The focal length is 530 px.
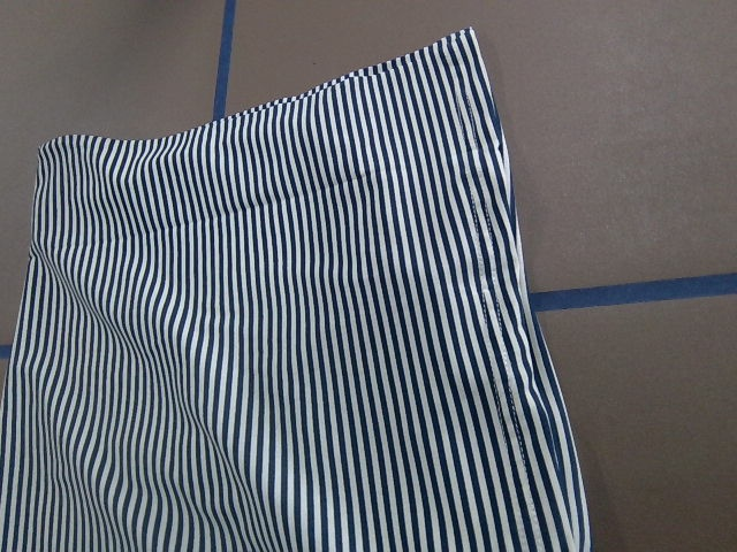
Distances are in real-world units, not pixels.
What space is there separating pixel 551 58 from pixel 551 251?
122 mm

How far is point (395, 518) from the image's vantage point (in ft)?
0.824

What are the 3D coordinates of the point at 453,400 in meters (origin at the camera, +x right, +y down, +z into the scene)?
(0.040, 0.062, 0.259)

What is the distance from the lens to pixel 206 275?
0.332 meters

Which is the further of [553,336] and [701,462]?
[553,336]

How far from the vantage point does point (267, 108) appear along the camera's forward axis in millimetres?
361

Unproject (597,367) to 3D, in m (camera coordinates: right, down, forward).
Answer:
(0.106, 0.044, 0.250)

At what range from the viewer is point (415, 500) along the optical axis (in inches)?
9.87

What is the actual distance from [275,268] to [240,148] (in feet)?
0.294

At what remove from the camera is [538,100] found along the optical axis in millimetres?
306

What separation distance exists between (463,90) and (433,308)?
0.136 metres

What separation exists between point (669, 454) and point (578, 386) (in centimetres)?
4.5

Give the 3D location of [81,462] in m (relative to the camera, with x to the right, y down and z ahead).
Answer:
(-0.172, 0.113, 0.316)

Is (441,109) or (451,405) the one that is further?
(441,109)

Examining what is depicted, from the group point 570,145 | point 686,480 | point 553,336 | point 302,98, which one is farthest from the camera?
point 302,98

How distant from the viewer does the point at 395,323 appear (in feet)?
0.914

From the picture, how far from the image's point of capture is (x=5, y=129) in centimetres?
46.4

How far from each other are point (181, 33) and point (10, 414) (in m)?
0.308

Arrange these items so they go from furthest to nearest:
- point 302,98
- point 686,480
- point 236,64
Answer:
point 236,64 > point 302,98 > point 686,480

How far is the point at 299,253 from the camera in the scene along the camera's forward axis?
31.7cm

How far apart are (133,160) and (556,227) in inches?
11.41

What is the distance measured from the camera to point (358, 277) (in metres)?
0.293

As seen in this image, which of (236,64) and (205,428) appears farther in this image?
(236,64)
